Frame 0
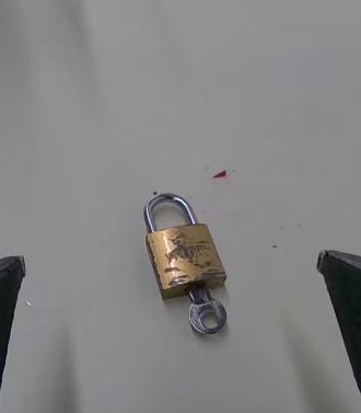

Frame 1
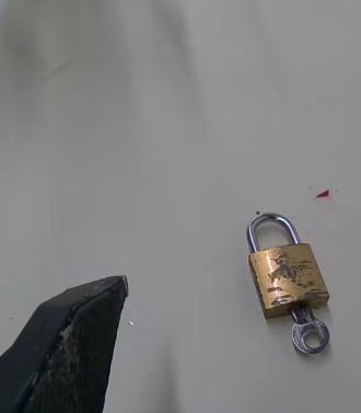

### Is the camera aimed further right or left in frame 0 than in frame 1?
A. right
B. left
A

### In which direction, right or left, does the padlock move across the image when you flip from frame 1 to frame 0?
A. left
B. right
A

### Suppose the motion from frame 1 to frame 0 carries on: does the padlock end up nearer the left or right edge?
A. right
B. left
B

